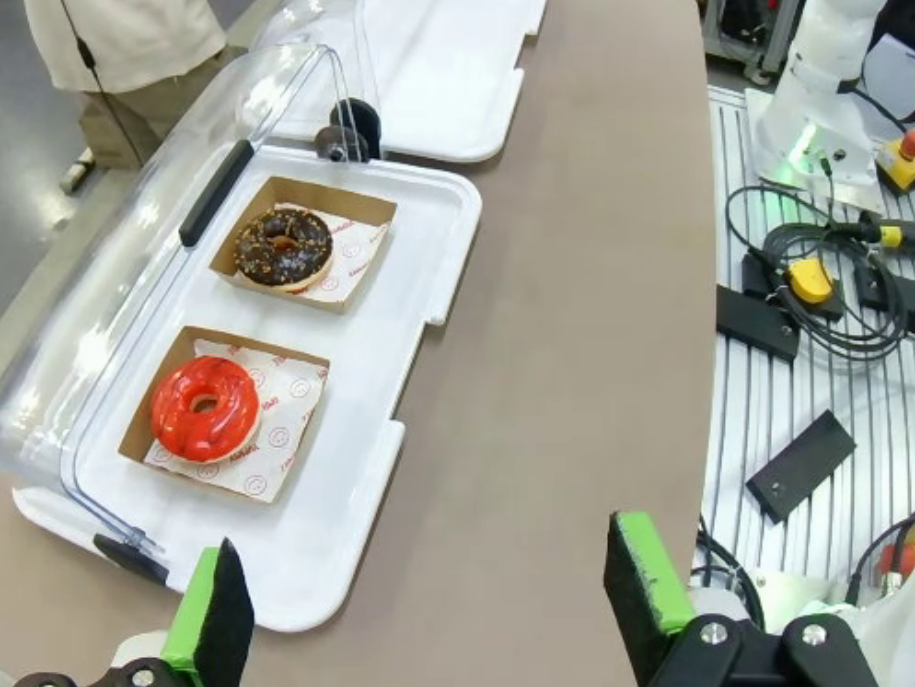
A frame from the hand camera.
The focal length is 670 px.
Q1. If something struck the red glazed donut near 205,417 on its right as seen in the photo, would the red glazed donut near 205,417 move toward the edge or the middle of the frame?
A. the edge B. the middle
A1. A.

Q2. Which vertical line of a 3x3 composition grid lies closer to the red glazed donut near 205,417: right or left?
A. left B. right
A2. A.

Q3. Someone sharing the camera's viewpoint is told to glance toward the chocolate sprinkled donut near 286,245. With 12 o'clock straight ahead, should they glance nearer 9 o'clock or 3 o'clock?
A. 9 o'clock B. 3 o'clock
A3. A.

